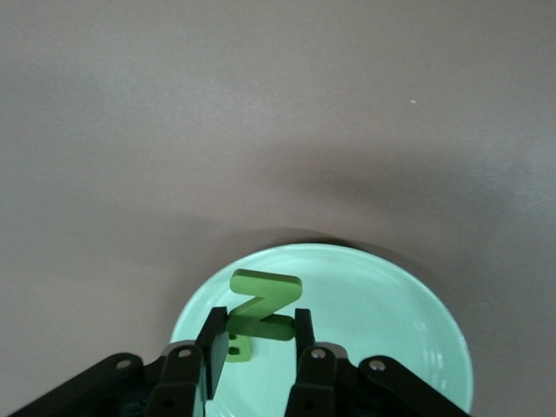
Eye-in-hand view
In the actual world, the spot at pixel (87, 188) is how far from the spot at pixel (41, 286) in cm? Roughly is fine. A straight line from the spot at pixel (87, 188) to the spot at pixel (41, 286) would be 9 cm long.
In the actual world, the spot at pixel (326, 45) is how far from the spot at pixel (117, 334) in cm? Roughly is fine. A straight line from the spot at pixel (326, 45) to the spot at pixel (117, 334) would be 26 cm long.
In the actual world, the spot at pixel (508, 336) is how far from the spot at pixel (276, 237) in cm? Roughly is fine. A straight line from the spot at pixel (508, 336) to the spot at pixel (276, 237) would be 17 cm long.
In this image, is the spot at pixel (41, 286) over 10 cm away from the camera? yes
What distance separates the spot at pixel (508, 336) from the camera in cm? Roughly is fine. The range from the camera to the spot at pixel (508, 336) is 23 cm.
